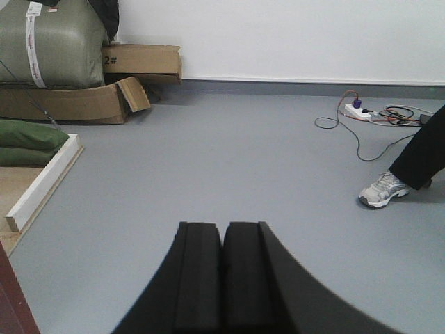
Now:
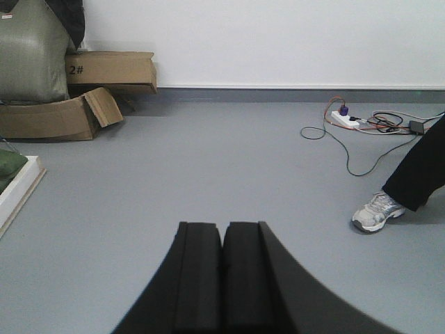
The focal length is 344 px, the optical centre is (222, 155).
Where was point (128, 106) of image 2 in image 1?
[155, 95]
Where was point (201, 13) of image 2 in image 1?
[225, 10]
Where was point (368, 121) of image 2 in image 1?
[380, 113]
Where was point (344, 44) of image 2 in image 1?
[359, 41]
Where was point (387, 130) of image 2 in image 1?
[398, 122]
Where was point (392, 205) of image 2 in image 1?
[396, 184]
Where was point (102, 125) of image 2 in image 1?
[133, 110]
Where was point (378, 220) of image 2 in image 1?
[383, 198]
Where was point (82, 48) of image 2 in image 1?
[115, 41]
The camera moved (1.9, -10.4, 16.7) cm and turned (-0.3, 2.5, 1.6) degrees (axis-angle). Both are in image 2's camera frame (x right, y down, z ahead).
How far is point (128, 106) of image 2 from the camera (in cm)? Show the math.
In image 1: (155, 95)
Lens distortion: small
Corrected for the turn = (155, 95) rotated by (0.3, -2.5, -1.6) degrees = (138, 95)
Shift in y = 95 - 106 = -11 px
Pixels from centre = 95 - 155 = -60 px
Depth = (focal length · move down - pixels from centre · move ahead) / shift = (344 · (-10.4) - (-60) · 16.7) / (-11) = (-3577.6 - (-1002)) / (-11) = -2575.6 / (-11) = 234.1 cm
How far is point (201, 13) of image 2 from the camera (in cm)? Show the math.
In image 1: (225, 10)
Lens distortion: small
Corrected for the turn = (225, 10) rotated by (0.3, -2.5, -1.6) degrees = (206, 8)
Shift in x = 206 - 201 = 5 px, too small to triangulate
Depth by eye ≈ 215.3 cm
